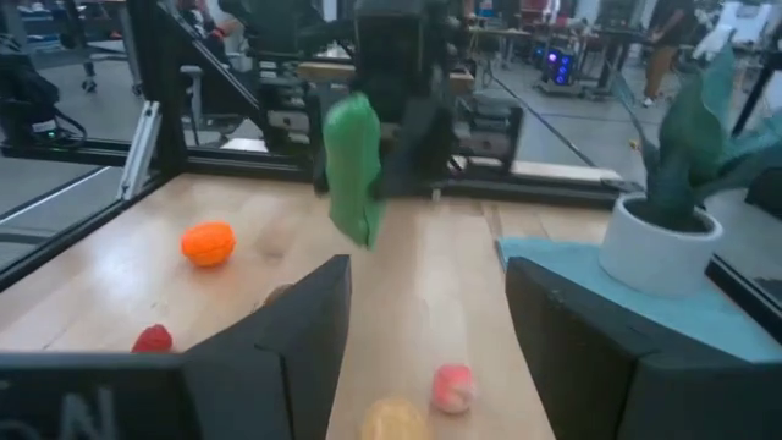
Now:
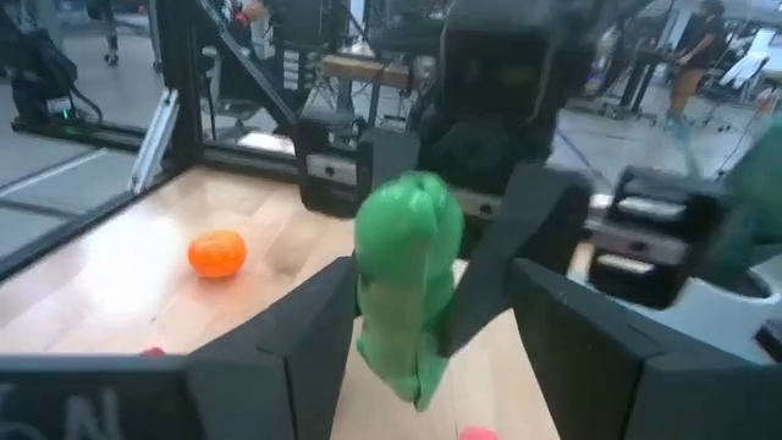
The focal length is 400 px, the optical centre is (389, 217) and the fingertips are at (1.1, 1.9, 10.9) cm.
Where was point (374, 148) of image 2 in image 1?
[320, 101]
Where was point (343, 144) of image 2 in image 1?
[296, 104]
